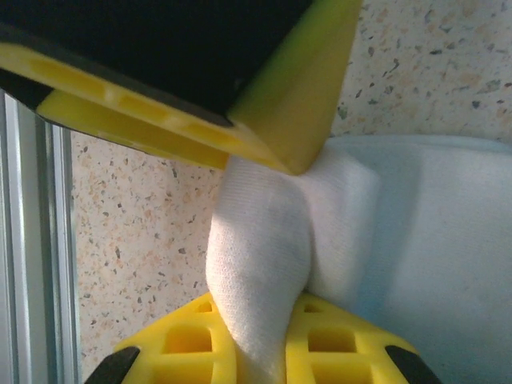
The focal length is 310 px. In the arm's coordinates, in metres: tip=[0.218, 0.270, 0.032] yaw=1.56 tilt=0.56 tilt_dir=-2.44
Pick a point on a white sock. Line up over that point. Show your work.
White sock: pixel (256, 263)
Where the gripper would land: (286, 286)
Offset right in the image ≈ 0.007 m (as if seen from straight overhead; perspective puts the point's pixel left of the landing spot)
Offset up in the image ≈ 0.019 m
Image right, in the arm's axes = (cos(yaw), sin(yaw)) = (cos(1.56), sin(1.56)) = (0.011, 1.000)
Image up, in the arm's axes = (-sin(yaw), cos(yaw)) = (-1.000, 0.011)
Move = offset right · image right + offset up · image up = 0.007 · (0.011, 1.000) + 0.019 · (-1.000, 0.011) = (-0.019, 0.007) m
Target = tip + move = (0.218, 0.270) + (-0.019, 0.007) = (0.199, 0.277) m
Distance to move = √((-0.019)² + 0.007²) = 0.02025 m
Already lined up (within 0.02 m)? 0.02025 ≥ 0.02, so no
